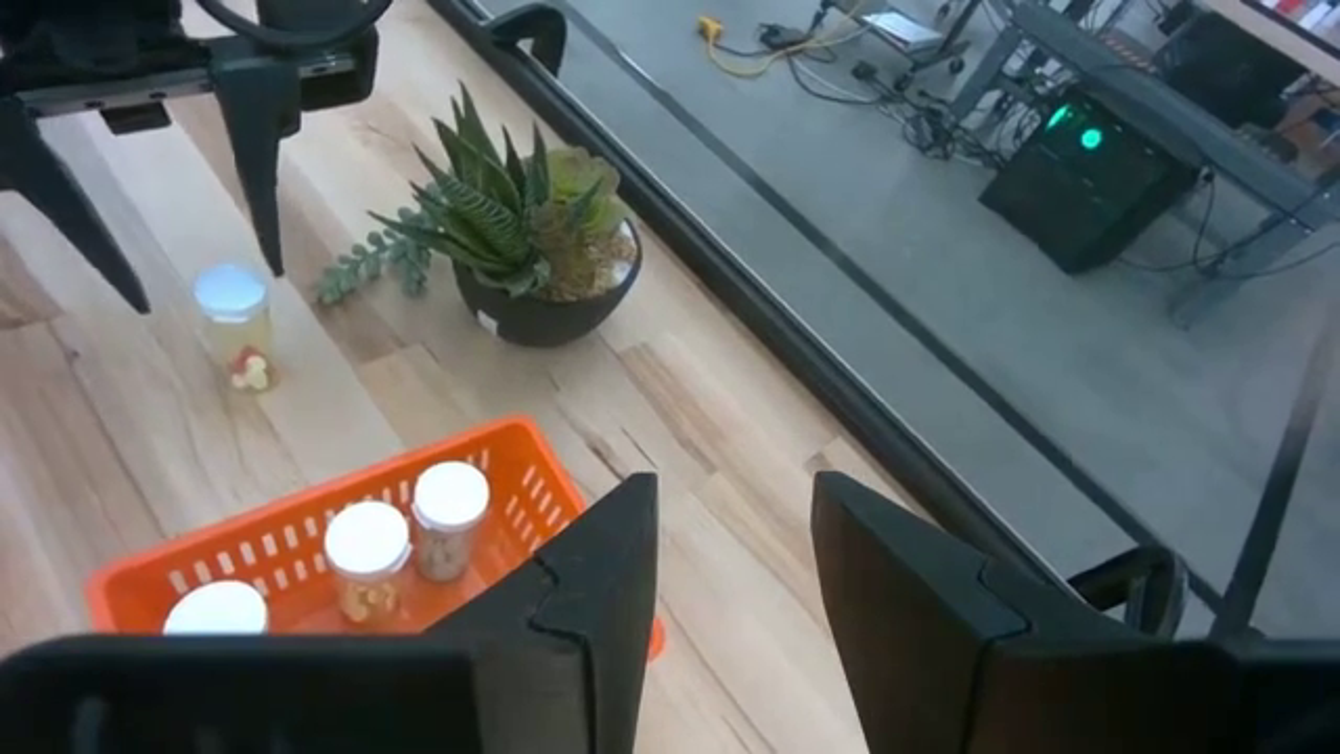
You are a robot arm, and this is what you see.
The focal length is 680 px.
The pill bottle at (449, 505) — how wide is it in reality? approx. 22mm
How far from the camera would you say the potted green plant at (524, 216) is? approx. 307mm
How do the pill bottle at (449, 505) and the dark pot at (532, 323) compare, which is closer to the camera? the pill bottle
